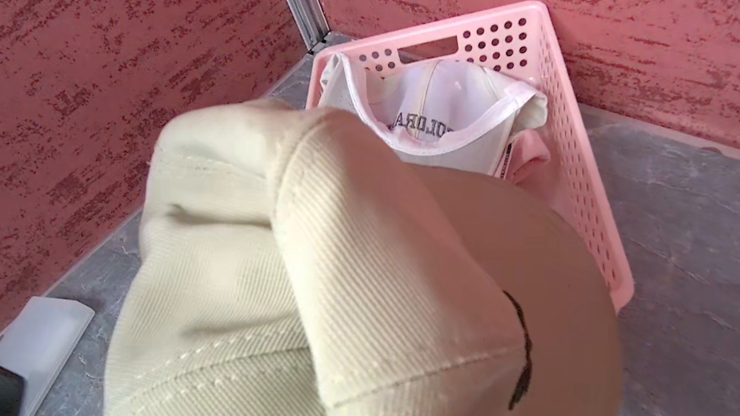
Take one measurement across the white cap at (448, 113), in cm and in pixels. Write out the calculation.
Real size ~ 20.7 cm
Endpoints: (322, 95), (540, 126)
Apparent size = sqrt((540 - 322)**2 + (126 - 95)**2) = 220 px
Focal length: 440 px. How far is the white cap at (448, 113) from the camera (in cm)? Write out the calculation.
Depth = focal length * real size / apparent size = 440 * 20.7 / 220 = 41.4 cm
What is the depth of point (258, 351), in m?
0.106
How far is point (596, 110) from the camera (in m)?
0.479
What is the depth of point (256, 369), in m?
0.104
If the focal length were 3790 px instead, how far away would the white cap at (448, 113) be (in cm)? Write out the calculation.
Depth = focal length * real size / apparent size = 3790 * 20.7 / 220 = 356.6 cm
